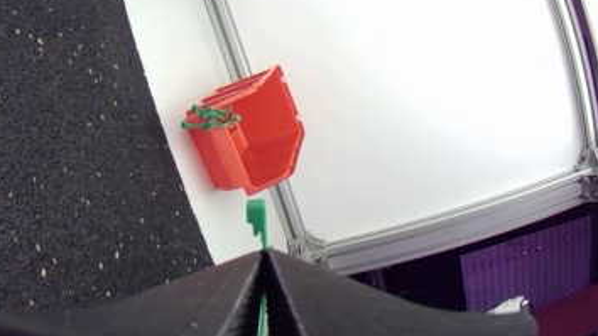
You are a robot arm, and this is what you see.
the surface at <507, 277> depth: 101.0 inches
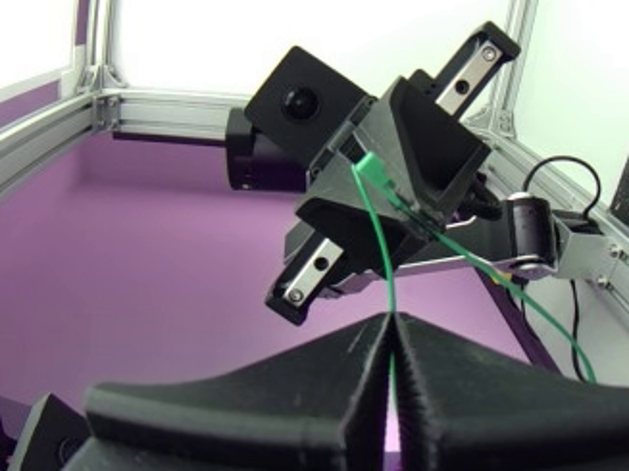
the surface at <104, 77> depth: 27.2 inches
